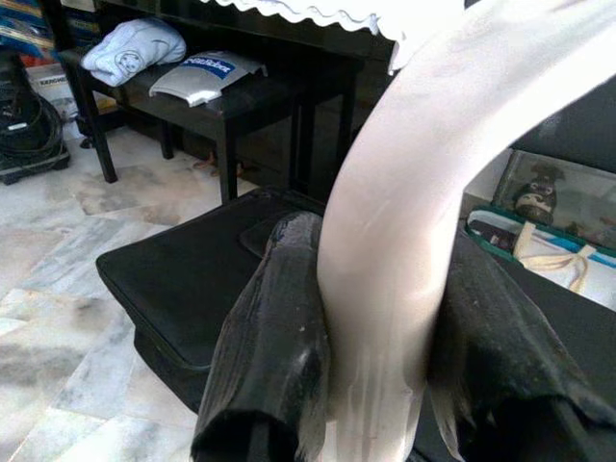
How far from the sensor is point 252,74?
0.915 m

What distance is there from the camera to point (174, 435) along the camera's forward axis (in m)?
0.716

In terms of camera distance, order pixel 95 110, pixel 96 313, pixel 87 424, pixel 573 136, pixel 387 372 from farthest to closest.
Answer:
pixel 95 110
pixel 96 313
pixel 87 424
pixel 573 136
pixel 387 372

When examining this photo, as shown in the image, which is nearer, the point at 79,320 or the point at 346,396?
the point at 346,396

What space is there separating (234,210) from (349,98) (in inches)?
15.81

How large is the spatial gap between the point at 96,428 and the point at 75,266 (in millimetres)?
464

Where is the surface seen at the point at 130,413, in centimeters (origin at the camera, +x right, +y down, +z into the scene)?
(-34.3, 36.1, 74.2)

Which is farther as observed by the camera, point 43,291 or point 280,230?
point 43,291

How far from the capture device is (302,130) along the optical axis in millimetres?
1073

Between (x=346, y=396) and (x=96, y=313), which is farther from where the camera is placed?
(x=96, y=313)

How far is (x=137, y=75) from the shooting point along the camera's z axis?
0.951 meters

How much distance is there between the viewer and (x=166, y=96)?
34.56 inches

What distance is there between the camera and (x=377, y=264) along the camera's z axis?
0.058m

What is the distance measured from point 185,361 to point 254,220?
38.1 centimetres

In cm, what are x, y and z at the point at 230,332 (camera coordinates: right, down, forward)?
(-1.2, 1.7, 6.1)

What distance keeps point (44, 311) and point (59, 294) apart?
0.052m

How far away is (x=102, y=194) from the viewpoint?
1286mm

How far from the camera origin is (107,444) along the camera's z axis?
2.293 feet

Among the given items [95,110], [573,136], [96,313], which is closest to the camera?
[573,136]

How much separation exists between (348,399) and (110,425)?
82.9 cm

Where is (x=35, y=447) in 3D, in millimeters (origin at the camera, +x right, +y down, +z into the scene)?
(-486, 394, 691)

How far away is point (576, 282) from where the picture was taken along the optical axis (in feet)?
2.603

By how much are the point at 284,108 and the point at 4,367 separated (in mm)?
825
